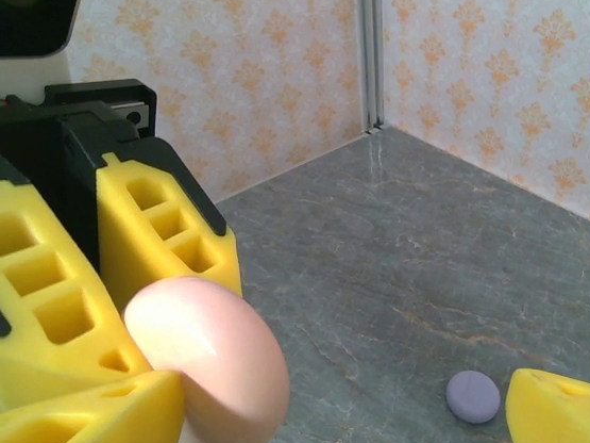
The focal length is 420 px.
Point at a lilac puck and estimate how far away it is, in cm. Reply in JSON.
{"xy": [473, 395], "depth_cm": 38.9}
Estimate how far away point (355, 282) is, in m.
0.537
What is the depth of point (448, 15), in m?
0.667
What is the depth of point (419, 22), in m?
0.723
